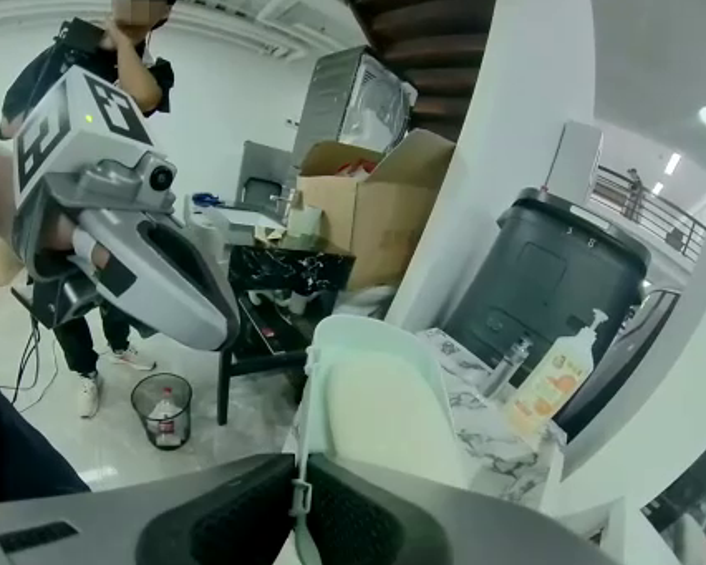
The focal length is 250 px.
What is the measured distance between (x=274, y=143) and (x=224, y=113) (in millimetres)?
710

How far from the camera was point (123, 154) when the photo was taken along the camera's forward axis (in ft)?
0.389

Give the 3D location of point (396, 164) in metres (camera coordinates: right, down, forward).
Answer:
(0.164, -0.426, 0.905)

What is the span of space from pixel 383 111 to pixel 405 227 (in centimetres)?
99.2

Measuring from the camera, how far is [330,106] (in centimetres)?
152.8

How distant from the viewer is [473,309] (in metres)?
0.972

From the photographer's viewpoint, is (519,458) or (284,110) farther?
(284,110)

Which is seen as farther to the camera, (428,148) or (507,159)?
(507,159)

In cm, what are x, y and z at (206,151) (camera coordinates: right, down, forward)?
(-159.9, -158.3, 250.5)

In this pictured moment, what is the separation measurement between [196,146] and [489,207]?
9.635 ft

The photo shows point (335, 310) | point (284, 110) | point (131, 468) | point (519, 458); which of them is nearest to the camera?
point (519, 458)

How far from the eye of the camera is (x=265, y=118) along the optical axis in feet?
9.264

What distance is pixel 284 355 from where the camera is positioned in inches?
40.86

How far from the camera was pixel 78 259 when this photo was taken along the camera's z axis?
0.095m

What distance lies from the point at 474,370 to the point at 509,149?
956mm

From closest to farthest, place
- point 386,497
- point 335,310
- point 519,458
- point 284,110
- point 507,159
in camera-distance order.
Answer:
point 386,497 < point 519,458 < point 507,159 < point 335,310 < point 284,110

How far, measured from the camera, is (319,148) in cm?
119.0

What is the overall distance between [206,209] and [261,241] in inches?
24.52

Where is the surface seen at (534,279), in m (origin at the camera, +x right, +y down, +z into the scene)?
(0.625, -0.032, 0.806)

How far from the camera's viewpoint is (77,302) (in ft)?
0.348

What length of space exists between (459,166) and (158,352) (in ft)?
5.770

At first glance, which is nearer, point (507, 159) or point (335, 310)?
point (507, 159)

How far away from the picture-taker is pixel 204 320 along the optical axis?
0.114m
